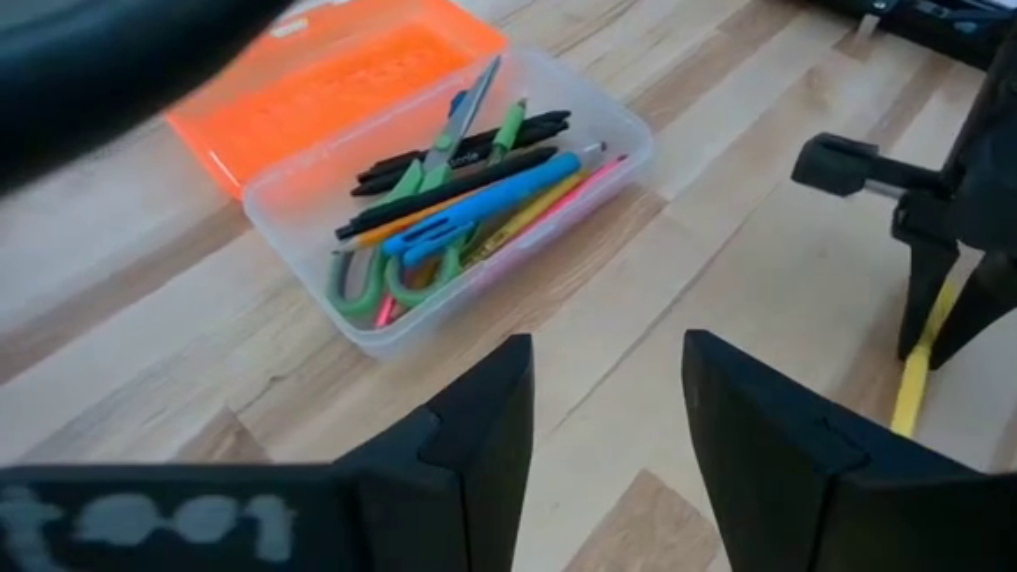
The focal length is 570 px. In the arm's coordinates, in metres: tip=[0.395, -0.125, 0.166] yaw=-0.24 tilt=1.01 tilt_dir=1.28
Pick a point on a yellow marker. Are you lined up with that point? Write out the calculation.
Yellow marker: at (526, 217)
Spot straight below the gripper: (553, 547)
Offset right in the image ≈ -0.019 m
Offset up in the image ≈ 0.175 m
Image right, in the arm's axes = (cos(yaw), sin(yaw)) = (cos(-0.24), sin(-0.24)) = (0.971, -0.238)
Image up, in the arm's axes = (-sin(yaw), cos(yaw)) = (0.238, 0.971)
Move = offset right × image right + offset up × image up = -0.019 × (0.971, -0.238) + 0.175 × (0.238, 0.971) = (0.023, 0.174) m
Goal = tip + move = (0.395, -0.125) + (0.023, 0.174) = (0.418, 0.049) m
Distance to move = √(0.023² + 0.174²) = 0.176 m
Lined up (within 0.02 m)? 0.176 ≥ 0.02, so no
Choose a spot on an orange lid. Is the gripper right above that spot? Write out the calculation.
Orange lid: at (345, 55)
Spot straight below the gripper: (553, 547)
Offset right in the image ≈ -0.167 m
Offset up in the image ≈ 0.342 m
Image right, in the arm's axes = (cos(yaw), sin(yaw)) = (cos(-0.24), sin(-0.24)) = (0.971, -0.238)
Image up, in the arm's axes = (-sin(yaw), cos(yaw)) = (0.238, 0.971)
Move = offset right × image right + offset up × image up = -0.167 × (0.971, -0.238) + 0.342 × (0.238, 0.971) = (-0.081, 0.372) m
Goal = tip + move = (0.395, -0.125) + (-0.081, 0.372) = (0.314, 0.247) m
Distance to move = √((-0.081)² + 0.372²) = 0.381 m
Lined up (within 0.02 m)? 0.381 ≥ 0.02, so no
